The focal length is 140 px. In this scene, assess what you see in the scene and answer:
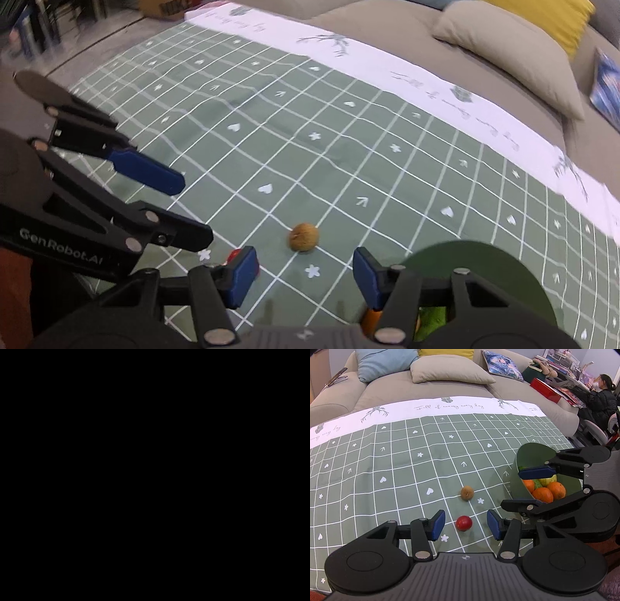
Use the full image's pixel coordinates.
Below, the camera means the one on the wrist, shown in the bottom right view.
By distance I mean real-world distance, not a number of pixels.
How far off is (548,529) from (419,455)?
31.4 cm

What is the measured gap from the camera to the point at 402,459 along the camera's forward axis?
12.47 inches

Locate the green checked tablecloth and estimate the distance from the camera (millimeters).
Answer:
(397,469), 299 millimeters

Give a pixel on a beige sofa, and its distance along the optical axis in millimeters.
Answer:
[445, 390], 578 millimeters

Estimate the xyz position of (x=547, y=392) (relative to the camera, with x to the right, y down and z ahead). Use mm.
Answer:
(653, -686, 869)

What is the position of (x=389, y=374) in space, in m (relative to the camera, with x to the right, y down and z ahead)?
(-0.486, -0.664, 0.652)

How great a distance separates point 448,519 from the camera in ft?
0.855

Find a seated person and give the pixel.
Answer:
[602,395]

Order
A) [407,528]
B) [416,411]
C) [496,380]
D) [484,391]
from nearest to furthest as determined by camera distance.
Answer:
[407,528], [416,411], [484,391], [496,380]

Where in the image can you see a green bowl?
[525, 465]

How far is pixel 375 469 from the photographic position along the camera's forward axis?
0.284 m

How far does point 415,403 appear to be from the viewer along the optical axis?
47.5 centimetres

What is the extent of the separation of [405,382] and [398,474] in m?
0.589

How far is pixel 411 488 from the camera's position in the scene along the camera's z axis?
281 millimetres

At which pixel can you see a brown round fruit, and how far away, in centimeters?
(468, 492), 27.7 centimeters

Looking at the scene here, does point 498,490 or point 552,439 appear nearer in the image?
point 498,490

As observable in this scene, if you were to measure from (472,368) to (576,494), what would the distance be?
84.3 centimetres

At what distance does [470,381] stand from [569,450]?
706 mm

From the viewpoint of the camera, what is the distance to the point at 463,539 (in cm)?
24.3

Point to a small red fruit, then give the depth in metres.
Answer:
[463, 523], 0.241 metres

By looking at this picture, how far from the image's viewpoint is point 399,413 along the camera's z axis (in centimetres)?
42.6

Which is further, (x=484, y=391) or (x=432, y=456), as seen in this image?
(x=484, y=391)

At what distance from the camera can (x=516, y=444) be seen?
42.8 cm
